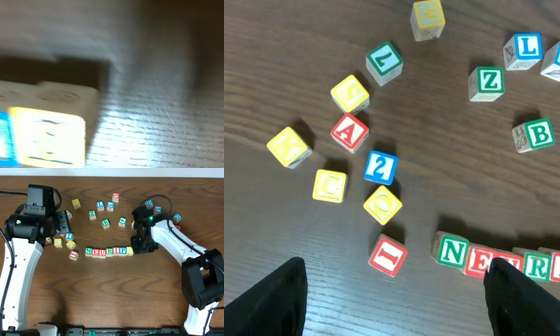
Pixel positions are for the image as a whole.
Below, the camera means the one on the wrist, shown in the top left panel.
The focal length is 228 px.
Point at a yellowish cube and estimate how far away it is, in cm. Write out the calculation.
Position in the image: (50, 138)
Edge pixels: (14, 135), (84, 145)
Span in pixels = sqrt((84 - 14)^2 + (145 - 135)^2) = 71 px
True span: about 3.1 cm
Distance = focal length * true span / span in pixels = 228 * 3.1 / 71 = 10.0 cm
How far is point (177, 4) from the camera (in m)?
0.097
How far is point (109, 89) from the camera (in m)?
0.118
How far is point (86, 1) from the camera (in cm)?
10.0
